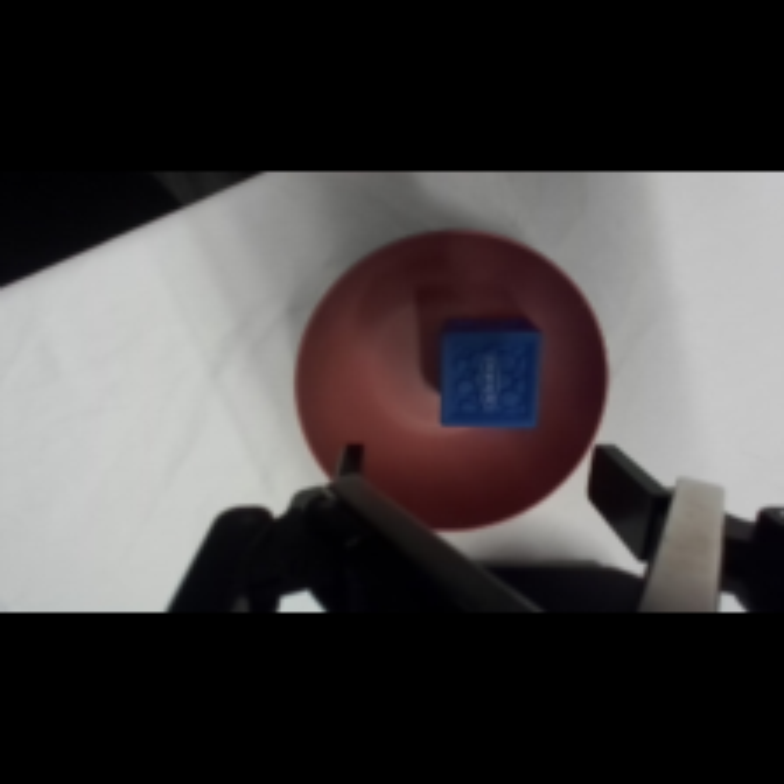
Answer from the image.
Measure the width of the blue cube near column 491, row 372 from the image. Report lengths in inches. Best guess: 2.0 inches.
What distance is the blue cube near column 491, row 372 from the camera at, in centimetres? Roughly 23.0 centimetres.
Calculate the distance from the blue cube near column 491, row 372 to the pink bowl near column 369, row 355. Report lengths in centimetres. Somewhere around 8.6 centimetres.
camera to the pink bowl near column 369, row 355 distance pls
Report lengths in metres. Roughly 0.279 metres.
